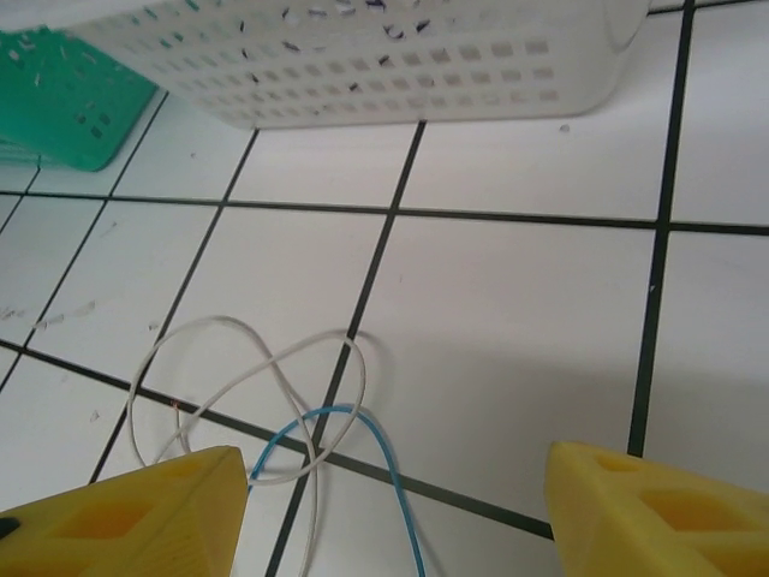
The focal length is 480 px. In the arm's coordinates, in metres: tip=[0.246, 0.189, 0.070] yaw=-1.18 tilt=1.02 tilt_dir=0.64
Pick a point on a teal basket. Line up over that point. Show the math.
Teal basket: pixel (70, 102)
Going straight down, the gripper lands at: (472, 498)
Offset right in the image ≈ -0.198 m
Offset up in the image ≈ 0.215 m
Image right, in the arm's axes = (cos(yaw), sin(yaw)) = (cos(-1.18), sin(-1.18)) = (0.381, -0.925)
Image up, in the arm's axes = (-sin(yaw), cos(yaw)) = (0.925, 0.381)
Move = offset right * image right + offset up * image up = -0.198 * (0.381, -0.925) + 0.215 * (0.925, 0.381) = (0.123, 0.265) m
Goal = tip + move = (0.246, 0.189) + (0.123, 0.265) = (0.369, 0.454) m
Distance to move = sqrt(0.123^2 + 0.265^2) = 0.292 m
Already lined up (within 0.02 m)? 0.292 >= 0.02, so no
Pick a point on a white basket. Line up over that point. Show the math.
White basket: pixel (260, 63)
Going straight down, the gripper lands at: (472, 498)
Offset right in the image ≈ -0.051 m
Offset up in the image ≈ 0.152 m
Image right, in the arm's axes = (cos(yaw), sin(yaw)) = (cos(-1.18), sin(-1.18)) = (0.381, -0.925)
Image up, in the arm's axes = (-sin(yaw), cos(yaw)) = (0.925, 0.381)
Move = offset right * image right + offset up * image up = -0.051 * (0.381, -0.925) + 0.152 * (0.925, 0.381) = (0.121, 0.105) m
Goal = tip + move = (0.246, 0.189) + (0.121, 0.105) = (0.367, 0.294) m
Distance to move = sqrt(0.121^2 + 0.105^2) = 0.160 m
Already lined up (within 0.02 m)? 0.160 >= 0.02, so no
